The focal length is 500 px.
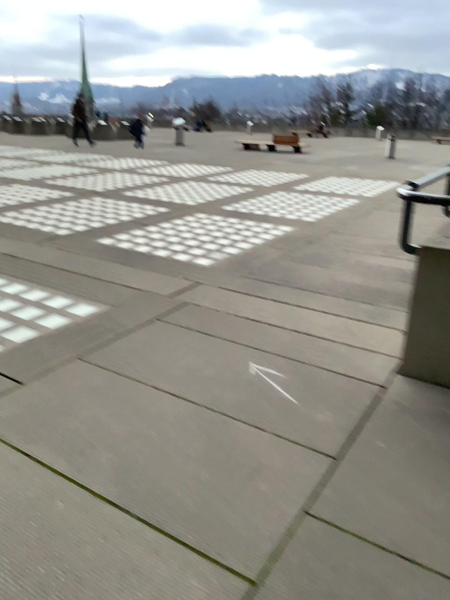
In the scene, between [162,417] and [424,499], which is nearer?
[424,499]

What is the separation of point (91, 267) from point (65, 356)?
1.51m

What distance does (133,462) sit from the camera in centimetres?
216

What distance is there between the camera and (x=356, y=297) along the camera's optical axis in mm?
4055

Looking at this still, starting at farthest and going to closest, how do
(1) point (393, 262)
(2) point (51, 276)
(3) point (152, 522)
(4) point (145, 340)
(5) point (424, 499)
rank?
(1) point (393, 262), (2) point (51, 276), (4) point (145, 340), (5) point (424, 499), (3) point (152, 522)

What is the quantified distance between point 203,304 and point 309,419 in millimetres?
1586

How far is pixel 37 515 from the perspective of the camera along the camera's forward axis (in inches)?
71.7

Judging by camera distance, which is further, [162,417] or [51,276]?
[51,276]

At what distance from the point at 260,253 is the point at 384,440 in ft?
9.40

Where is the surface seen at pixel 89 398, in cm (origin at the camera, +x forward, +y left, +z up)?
(262, 71, -55)

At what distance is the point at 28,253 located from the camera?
4582 mm

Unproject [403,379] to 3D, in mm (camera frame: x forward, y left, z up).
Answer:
(2938, -1051, -507)

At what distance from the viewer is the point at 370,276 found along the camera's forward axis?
4469 mm

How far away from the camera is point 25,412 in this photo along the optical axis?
97.6 inches

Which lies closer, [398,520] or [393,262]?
[398,520]

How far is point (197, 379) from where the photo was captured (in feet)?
9.25

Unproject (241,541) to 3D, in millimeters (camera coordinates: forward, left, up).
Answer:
(1745, -60, -865)

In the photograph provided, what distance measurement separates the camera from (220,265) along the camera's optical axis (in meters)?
4.62

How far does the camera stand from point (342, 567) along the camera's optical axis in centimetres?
167

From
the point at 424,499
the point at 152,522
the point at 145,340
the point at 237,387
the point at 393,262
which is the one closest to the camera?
the point at 152,522

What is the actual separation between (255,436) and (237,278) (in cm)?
215

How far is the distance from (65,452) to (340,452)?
3.96 ft

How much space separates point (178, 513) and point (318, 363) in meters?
1.47
